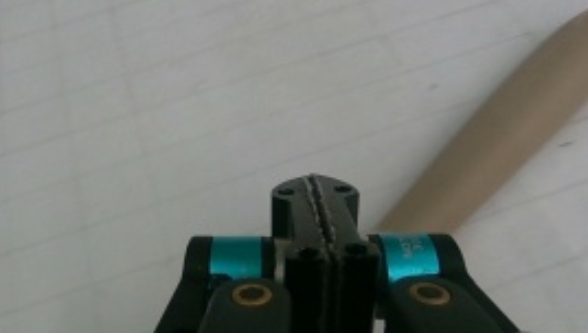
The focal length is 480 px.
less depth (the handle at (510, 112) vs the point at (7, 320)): The point at (7, 320)
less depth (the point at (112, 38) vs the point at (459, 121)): The point at (459, 121)
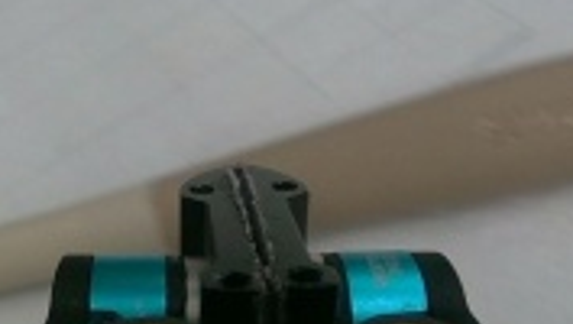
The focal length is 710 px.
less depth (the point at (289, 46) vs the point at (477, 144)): The point at (477, 144)
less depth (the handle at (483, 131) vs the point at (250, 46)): The handle at (483, 131)
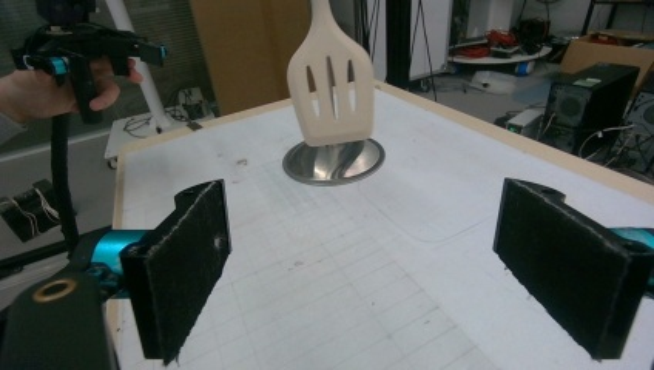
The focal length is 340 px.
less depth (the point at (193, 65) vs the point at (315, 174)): The point at (315, 174)
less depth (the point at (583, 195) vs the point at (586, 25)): The point at (583, 195)
